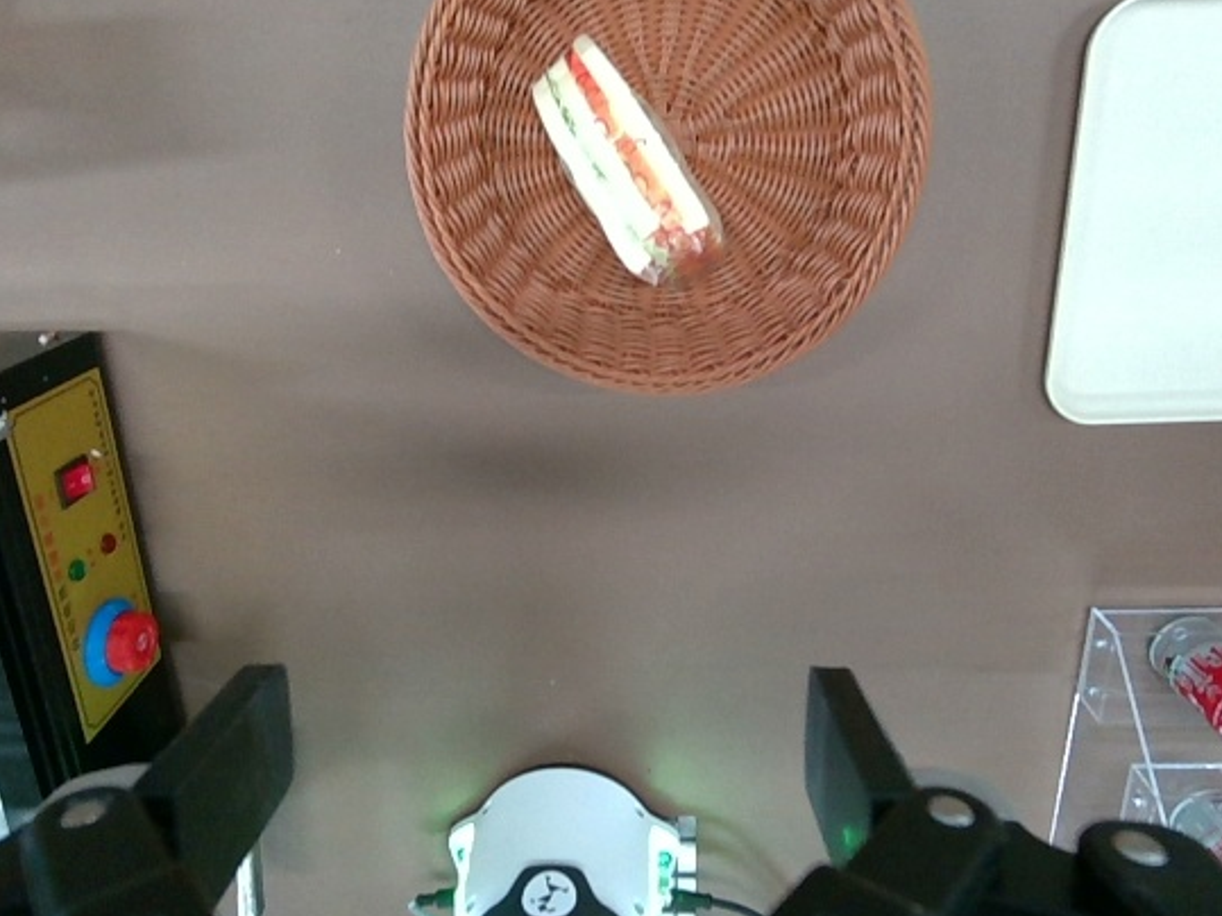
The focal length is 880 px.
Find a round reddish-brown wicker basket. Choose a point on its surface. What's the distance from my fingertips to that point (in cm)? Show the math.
Where the fingertips would meet: pixel (555, 681), depth ≈ 16.3 cm
Round reddish-brown wicker basket: pixel (742, 3), depth ≈ 50.4 cm
Forward = object depth - fingertip depth = 50.4 - 16.3 = 34.1 cm
Right of the fingertips ≈ 8.2 cm
Down from the fingertips ≈ -28.0 cm
Total distance = sqrt(forward^2 + right^2 + down^2) = sqrt(34.1^2 + 8.2^2 + (-28.0)^2) = 44.9 cm
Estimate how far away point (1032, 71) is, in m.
0.521
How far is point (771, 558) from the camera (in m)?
0.637
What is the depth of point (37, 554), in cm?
52.6
